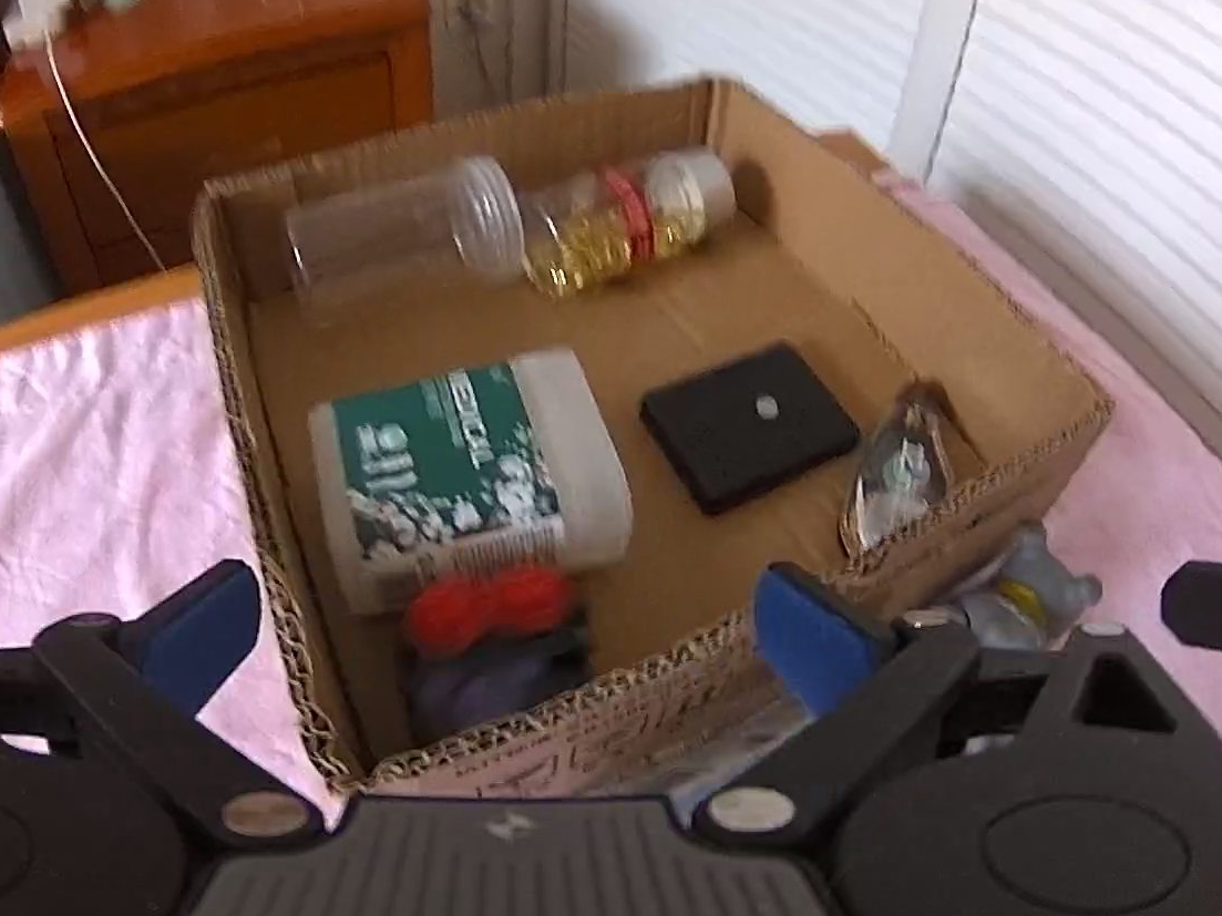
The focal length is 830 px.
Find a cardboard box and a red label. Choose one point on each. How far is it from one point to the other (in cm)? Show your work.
Cardboard box: pixel (822, 264), depth ≈ 34.9 cm
Red label: pixel (637, 218), depth ≈ 32.8 cm
Offset across the image ≈ 8.9 cm
Depth offset = 34.9 - 32.8 = 2.1 cm
Straight-line distance = sqrt(offset across the image^2 + depth offset^2) = sqrt(8.9^2 + 2.1^2) = 9.1 cm
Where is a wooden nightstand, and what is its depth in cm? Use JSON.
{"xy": [237, 73], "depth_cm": 78.2}
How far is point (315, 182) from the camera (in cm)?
32.8
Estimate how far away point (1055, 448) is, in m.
0.200
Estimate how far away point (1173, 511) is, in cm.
27.1
